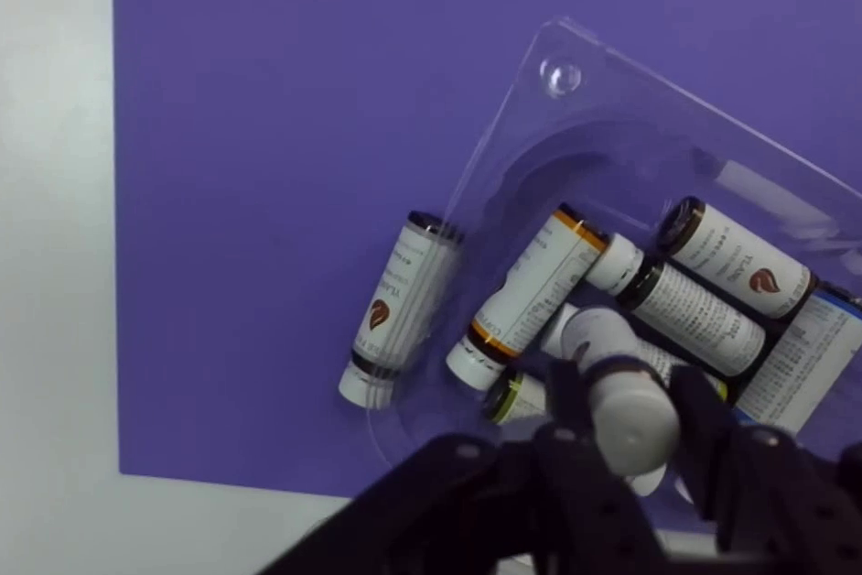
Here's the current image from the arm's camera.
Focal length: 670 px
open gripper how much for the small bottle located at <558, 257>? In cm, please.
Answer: 2.2cm
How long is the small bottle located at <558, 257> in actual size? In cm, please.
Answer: 7.8cm
